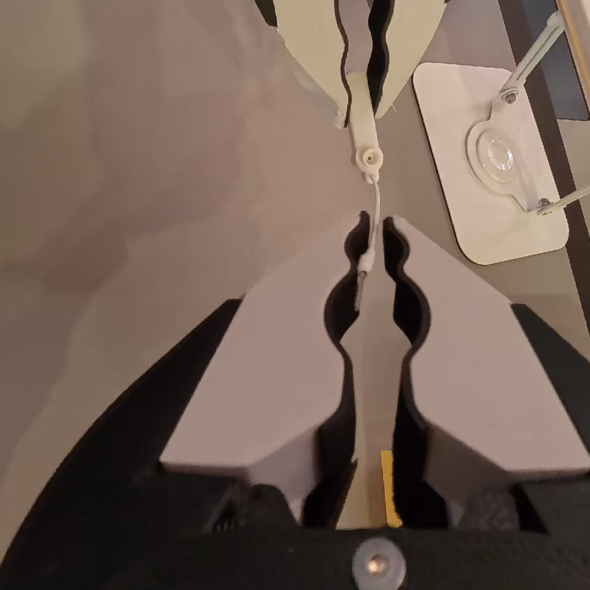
Distance from camera: which is greater, the point at (383, 119) or the point at (577, 97)? -> the point at (577, 97)
Find the distance between the point at (369, 398) and the point at (142, 290). Report lengths in centimeters. A rough figure will do. -> 19 centimeters
Let me check the distance from the point at (99, 401) to the point at (383, 119). Report lengths in centimeters. A rough figure will do. -> 33 centimeters
From this vantage point, how far off is the point at (99, 401)? Report lengths in centimeters. A rough figure will do. -> 31 centimeters
What's the camera's distance to the point at (110, 349)? Report lengths in centimeters. A rough figure will do. -> 32 centimeters
Distance of the point at (138, 288) from the lens? Report lengths in centimeters. A rough figure will do. -> 33 centimeters
Less than 20 centimeters between the lens and the point at (142, 290)? (yes/no) -> no
